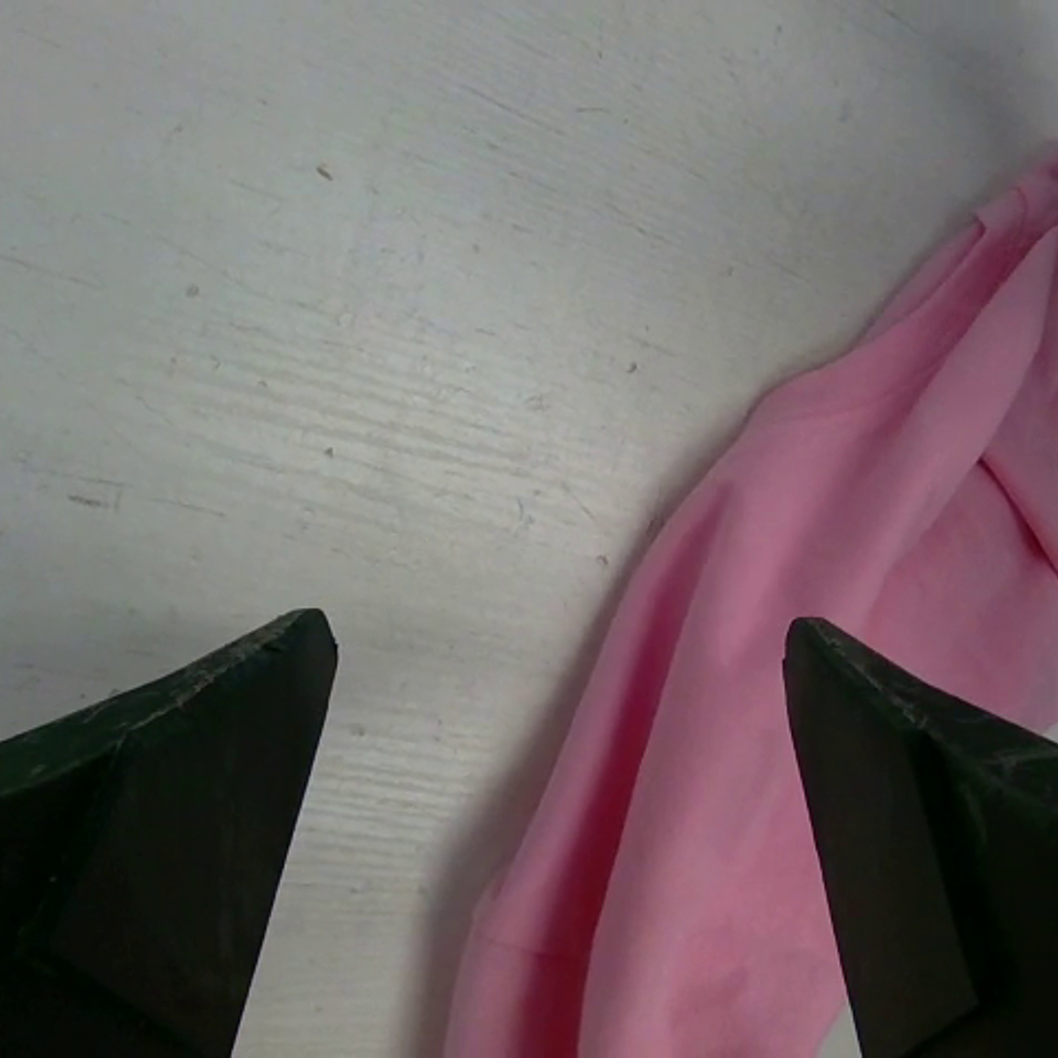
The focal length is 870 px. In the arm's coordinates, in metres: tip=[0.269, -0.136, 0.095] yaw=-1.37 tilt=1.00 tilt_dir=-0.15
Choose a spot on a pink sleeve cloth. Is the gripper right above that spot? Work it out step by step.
Pink sleeve cloth: at (1034, 490)
Where the gripper would land: (415, 608)
Gap right in the image: about 0.200 m
Gap up in the image: about 0.036 m
Image right, in the arm's axes = (cos(yaw), sin(yaw)) = (cos(-1.37), sin(-1.37)) = (0.199, -0.980)
Image up, in the arm's axes = (-sin(yaw), cos(yaw)) = (0.980, 0.199)
Move = gap right * image right + gap up * image up = 0.200 * (0.199, -0.980) + 0.036 * (0.980, 0.199) = (0.075, -0.189) m
New position = tip + move = (0.269, -0.136) + (0.075, -0.189) = (0.344, -0.325) m
Distance to move = sqrt(0.075^2 + (-0.189)^2) = 0.203 m
Lined up (within 0.02 m)? 0.203 >= 0.02, so no
